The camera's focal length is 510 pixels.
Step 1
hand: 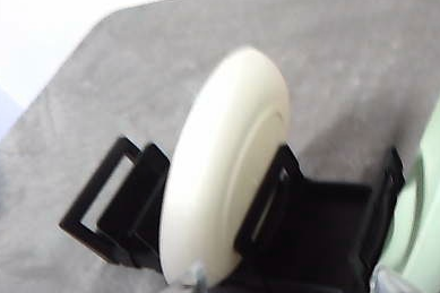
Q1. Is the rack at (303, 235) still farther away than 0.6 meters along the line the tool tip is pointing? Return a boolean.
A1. False

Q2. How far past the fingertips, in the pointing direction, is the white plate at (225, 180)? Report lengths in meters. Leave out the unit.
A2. 0.202

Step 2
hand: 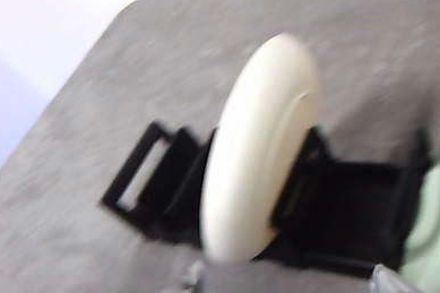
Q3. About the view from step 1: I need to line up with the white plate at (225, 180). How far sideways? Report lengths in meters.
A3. 0.043 left

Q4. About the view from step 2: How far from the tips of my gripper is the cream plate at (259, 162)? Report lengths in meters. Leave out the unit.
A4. 0.221

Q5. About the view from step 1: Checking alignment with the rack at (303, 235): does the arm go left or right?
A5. right

